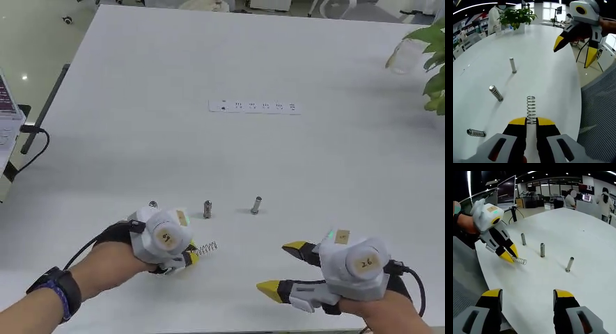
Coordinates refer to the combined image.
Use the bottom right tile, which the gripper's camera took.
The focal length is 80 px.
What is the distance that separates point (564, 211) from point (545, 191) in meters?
5.251

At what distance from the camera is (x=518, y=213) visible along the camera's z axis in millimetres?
3730

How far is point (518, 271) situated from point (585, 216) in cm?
89.7

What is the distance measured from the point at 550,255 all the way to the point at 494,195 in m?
6.402

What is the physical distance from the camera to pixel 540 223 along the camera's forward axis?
0.555 metres

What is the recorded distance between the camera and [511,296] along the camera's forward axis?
197 mm

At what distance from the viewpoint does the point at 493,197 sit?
425.3 centimetres

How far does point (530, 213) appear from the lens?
3399 millimetres

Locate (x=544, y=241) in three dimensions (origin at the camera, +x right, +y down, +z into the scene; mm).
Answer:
(50, -51, 377)

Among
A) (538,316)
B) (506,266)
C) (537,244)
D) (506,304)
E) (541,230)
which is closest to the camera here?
(538,316)

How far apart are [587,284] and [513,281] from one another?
0.239 m

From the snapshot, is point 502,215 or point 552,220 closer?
point 502,215

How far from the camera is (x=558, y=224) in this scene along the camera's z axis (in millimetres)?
532

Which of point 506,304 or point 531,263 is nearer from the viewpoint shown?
point 506,304

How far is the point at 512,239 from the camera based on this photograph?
417 millimetres

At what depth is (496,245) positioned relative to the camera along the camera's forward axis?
206mm

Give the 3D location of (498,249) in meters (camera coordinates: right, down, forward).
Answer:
(-0.099, -0.010, 0.210)

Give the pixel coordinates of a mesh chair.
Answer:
(455, 288)
